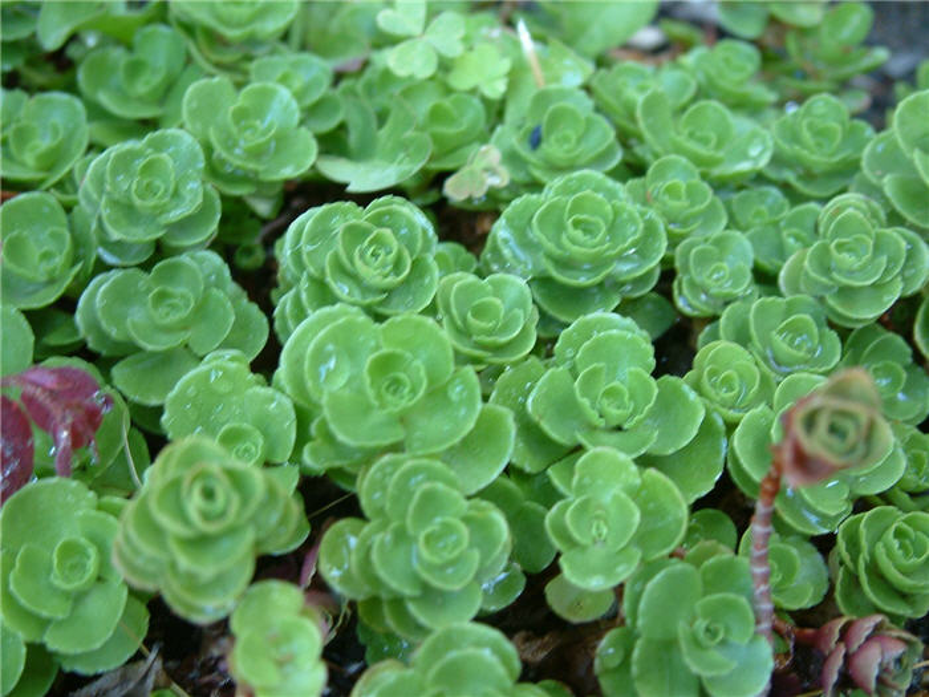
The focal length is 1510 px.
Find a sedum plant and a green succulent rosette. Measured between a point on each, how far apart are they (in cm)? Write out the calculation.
Sedum plant: at (206, 527), depth ≈ 21.8 cm
Green succulent rosette: at (381, 381), depth ≈ 25.3 cm
Offset across the image ≈ 3.1 cm
Depth offset = 25.3 − 21.8 = 3.5 cm
Distance = √(offset across the image² + depth offset²) = √(3.1² + 3.5²) = 4.7 cm
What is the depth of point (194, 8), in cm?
33.3
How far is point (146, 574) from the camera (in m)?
0.227
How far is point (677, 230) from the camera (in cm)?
30.5
